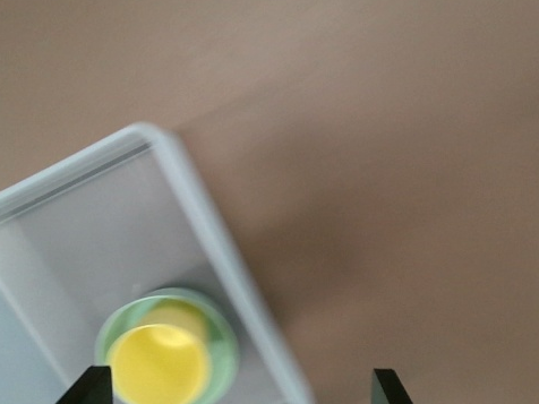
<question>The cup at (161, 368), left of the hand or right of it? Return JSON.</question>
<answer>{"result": "left"}</answer>
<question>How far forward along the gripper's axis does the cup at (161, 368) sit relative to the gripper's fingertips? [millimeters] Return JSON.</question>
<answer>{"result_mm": 166}</answer>
